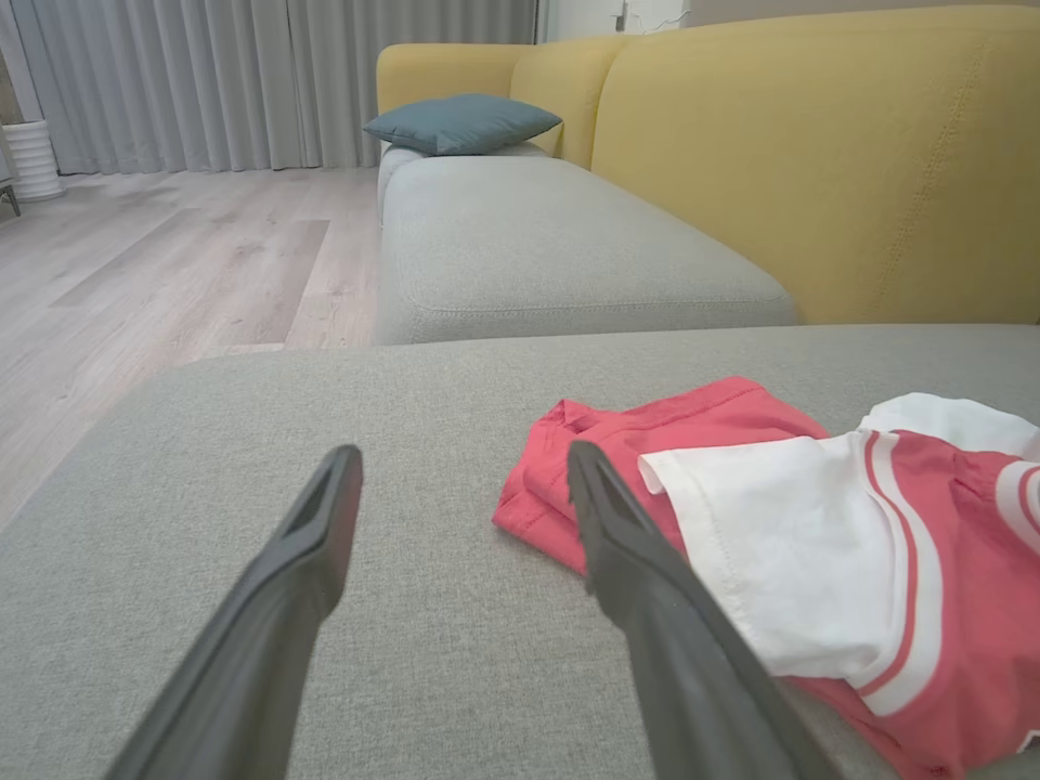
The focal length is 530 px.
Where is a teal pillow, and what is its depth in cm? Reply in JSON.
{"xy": [464, 122], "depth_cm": 158.3}
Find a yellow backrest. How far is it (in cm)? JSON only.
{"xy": [887, 147], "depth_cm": 60.5}
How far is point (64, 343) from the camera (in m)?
1.298
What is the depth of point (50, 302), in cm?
152.1
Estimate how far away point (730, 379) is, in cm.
35.0
